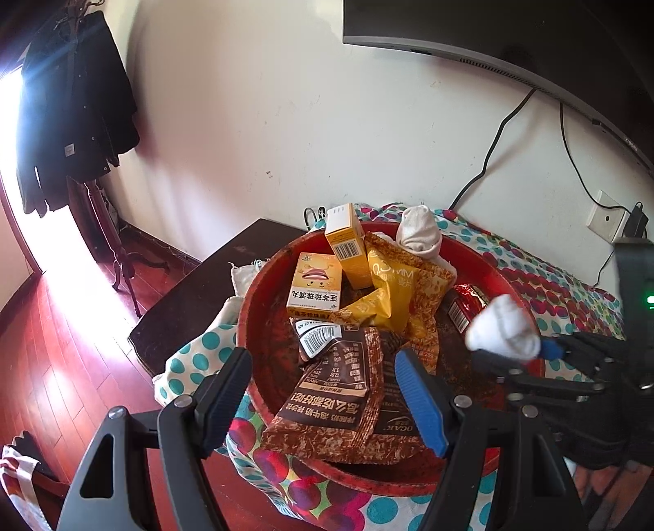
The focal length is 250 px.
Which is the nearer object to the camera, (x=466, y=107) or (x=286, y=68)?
(x=466, y=107)

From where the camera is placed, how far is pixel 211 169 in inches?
27.59

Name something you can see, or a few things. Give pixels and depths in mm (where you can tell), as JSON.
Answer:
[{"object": "red packet", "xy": [464, 304], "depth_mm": 246}, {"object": "dark coat", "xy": [70, 110]}, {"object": "brown snack packet", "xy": [331, 392], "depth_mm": 150}, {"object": "yellow pouch", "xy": [388, 294], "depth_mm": 221}, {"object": "upright orange box", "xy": [348, 245], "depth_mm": 255}]

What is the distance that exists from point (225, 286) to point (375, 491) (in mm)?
478

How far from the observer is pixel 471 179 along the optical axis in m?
0.382

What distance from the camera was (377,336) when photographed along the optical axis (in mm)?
172

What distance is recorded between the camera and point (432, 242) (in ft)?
0.811

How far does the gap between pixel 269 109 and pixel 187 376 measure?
57.7 cm

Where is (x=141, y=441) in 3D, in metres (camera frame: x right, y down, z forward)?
(-0.061, 0.054, 0.055)

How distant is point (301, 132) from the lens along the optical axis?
1.614ft

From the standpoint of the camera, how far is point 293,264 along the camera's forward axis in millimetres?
298

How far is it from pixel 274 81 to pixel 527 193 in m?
0.579

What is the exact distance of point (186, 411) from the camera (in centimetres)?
6.6

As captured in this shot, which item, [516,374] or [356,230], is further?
[356,230]

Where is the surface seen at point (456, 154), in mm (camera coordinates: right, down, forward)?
(245, -234, 368)

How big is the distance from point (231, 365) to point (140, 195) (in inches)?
58.82

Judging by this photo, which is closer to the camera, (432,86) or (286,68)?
(432,86)

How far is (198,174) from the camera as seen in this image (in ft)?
2.439
